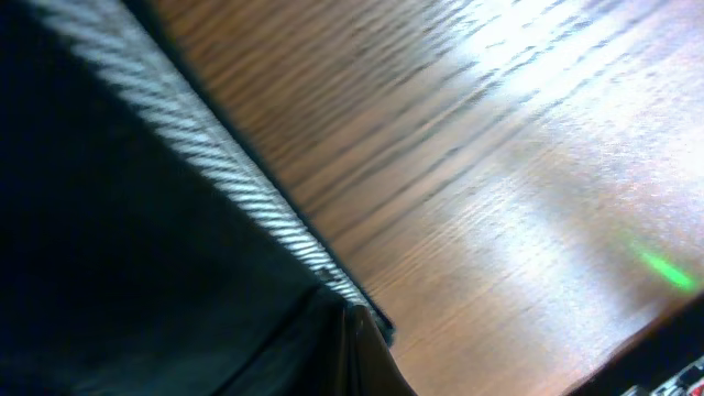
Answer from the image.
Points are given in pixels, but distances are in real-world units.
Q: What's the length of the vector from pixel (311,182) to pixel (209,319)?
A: 0.049 meters
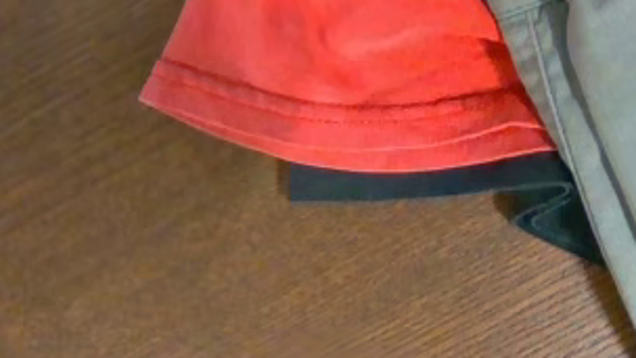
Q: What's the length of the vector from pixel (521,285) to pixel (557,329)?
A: 0.019 meters
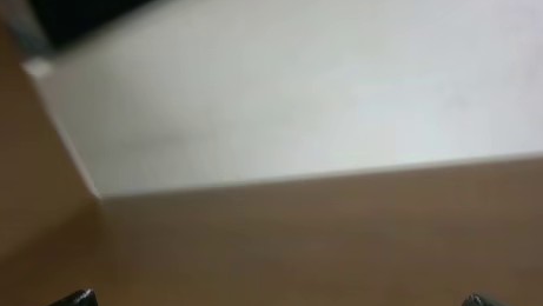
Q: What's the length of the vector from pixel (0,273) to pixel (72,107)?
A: 0.430 meters
